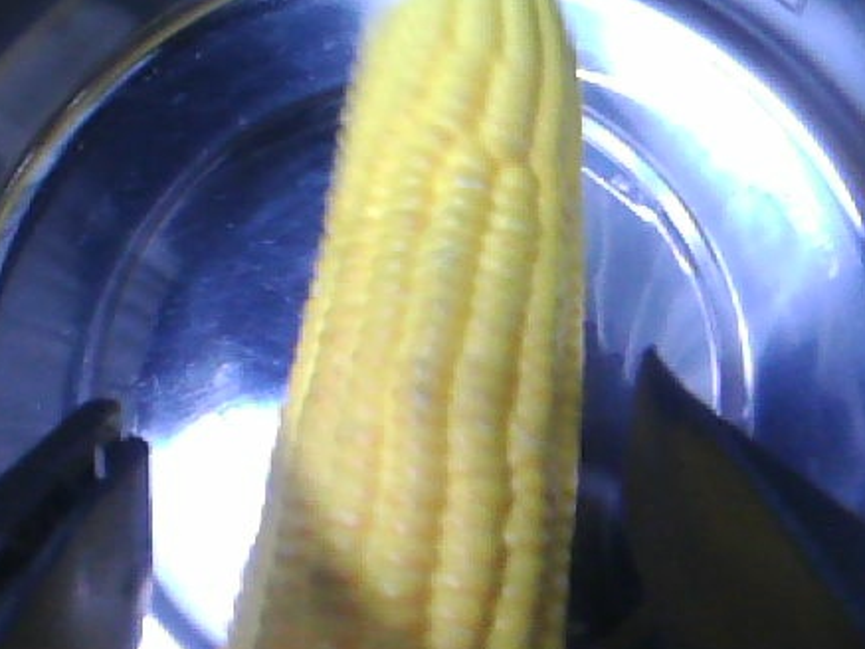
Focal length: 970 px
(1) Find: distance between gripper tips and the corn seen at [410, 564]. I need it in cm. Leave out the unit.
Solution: 1.2
